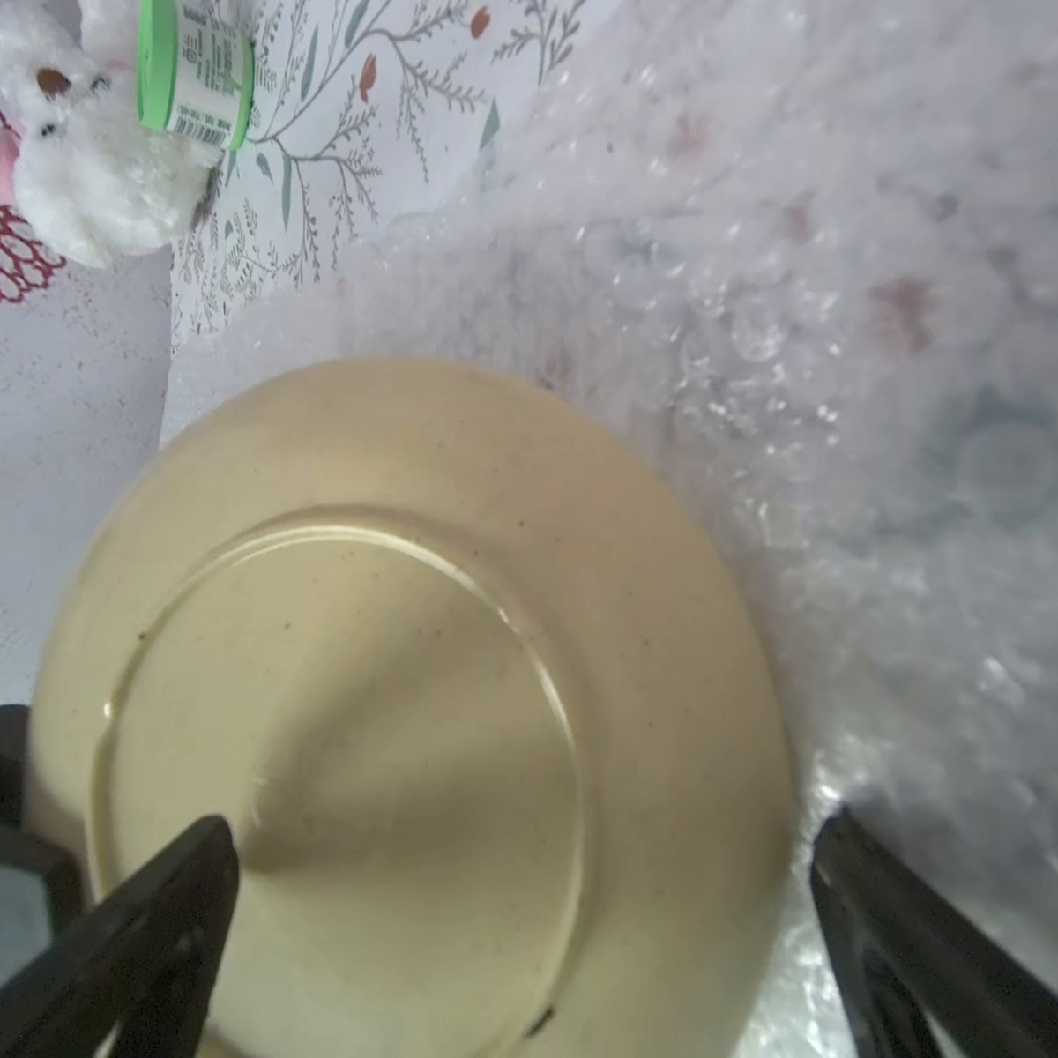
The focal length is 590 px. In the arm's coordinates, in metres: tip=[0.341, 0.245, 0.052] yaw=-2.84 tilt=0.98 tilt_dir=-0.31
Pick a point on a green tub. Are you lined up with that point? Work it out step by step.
Green tub: at (197, 67)
Spot straight below the gripper: (682, 793)
Gap right in the picture: about -0.299 m
Gap up in the picture: about 0.299 m
Picture right, in the arm's axes = (cos(yaw), sin(yaw)) = (cos(-2.84), sin(-2.84)) = (-0.955, -0.297)
Picture up, in the arm's axes = (-sin(yaw), cos(yaw)) = (0.297, -0.955)
Move = gap right * picture right + gap up * picture up = -0.299 * (-0.955, -0.297) + 0.299 * (0.297, -0.955) = (0.374, -0.197) m
Goal = tip + move = (0.341, 0.245) + (0.374, -0.197) = (0.715, 0.048) m
Length of the move = sqrt(0.374^2 + (-0.197)^2) = 0.423 m
Lined up (within 0.02 m)? 0.423 >= 0.02, so no
